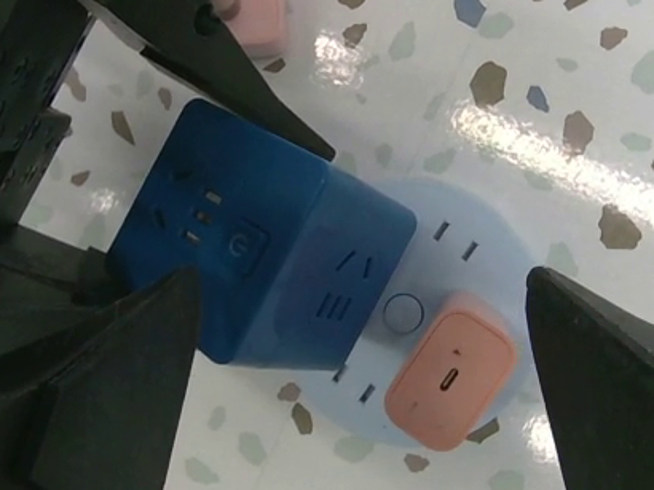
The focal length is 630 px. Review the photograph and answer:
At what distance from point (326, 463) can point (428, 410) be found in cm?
9.8

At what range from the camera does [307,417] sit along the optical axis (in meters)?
0.28

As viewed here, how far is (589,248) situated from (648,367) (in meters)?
0.17

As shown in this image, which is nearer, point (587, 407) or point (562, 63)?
point (587, 407)

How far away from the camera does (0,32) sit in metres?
0.11

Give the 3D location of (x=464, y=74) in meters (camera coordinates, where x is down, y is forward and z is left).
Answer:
(-0.070, 0.252, -0.057)

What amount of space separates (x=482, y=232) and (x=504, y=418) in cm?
7.7

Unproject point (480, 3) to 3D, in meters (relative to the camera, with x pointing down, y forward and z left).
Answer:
(-0.099, 0.249, -0.063)

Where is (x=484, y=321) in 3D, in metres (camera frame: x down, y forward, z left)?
(0.023, 0.186, -0.047)

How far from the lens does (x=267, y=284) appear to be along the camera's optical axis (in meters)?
0.17

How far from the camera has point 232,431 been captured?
0.28 metres

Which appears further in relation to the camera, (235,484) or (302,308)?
(235,484)

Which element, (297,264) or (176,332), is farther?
(297,264)

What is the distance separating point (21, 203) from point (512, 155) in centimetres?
17.8

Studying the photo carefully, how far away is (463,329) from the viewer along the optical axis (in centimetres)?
18.7

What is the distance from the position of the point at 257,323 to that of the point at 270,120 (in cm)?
6.0

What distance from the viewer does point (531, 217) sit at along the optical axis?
0.818 feet

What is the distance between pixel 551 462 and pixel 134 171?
217mm

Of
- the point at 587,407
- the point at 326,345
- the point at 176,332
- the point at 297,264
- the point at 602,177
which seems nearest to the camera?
the point at 587,407

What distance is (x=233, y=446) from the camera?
0.28 meters

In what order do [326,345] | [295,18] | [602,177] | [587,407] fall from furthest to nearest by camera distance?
[295,18] → [602,177] → [326,345] → [587,407]

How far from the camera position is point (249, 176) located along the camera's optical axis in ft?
0.56

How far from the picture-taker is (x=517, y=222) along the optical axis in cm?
25.1
